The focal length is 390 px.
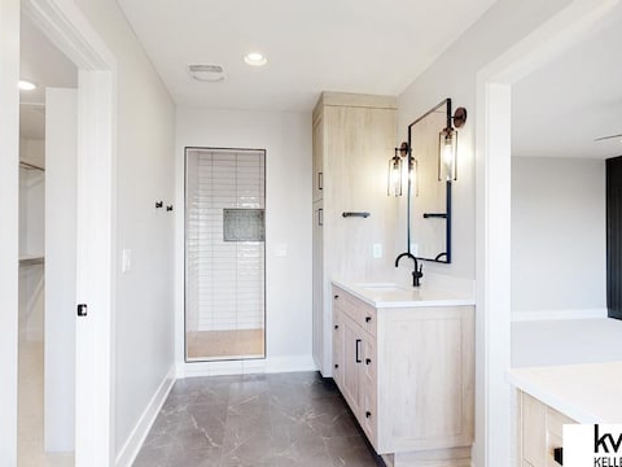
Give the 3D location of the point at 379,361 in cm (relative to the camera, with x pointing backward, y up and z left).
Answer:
(-212, -69, -37)

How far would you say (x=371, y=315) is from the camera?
226 centimetres

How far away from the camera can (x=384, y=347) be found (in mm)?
2131

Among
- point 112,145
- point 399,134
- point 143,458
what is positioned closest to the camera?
point 112,145

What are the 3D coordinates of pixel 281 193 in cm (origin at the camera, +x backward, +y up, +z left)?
(-388, 39, 29)

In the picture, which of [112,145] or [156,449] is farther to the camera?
[156,449]

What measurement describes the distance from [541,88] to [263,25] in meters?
2.36

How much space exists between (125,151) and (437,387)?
2.17 metres

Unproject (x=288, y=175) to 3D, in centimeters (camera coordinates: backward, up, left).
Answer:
(-389, 57, 23)

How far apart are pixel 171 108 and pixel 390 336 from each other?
275cm

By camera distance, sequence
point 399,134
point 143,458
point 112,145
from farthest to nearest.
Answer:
1. point 399,134
2. point 143,458
3. point 112,145

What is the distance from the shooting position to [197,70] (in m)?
2.90

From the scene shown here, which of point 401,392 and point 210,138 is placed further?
point 210,138

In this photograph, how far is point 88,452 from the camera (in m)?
1.91

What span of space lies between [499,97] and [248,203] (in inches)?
112

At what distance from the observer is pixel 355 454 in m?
2.38

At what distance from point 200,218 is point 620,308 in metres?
6.34

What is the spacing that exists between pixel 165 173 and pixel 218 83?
852mm

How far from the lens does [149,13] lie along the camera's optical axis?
2.16 meters

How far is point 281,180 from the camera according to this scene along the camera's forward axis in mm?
3878

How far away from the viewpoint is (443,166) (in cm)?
247

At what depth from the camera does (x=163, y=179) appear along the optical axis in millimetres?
3221

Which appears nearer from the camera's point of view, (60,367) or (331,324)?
(60,367)
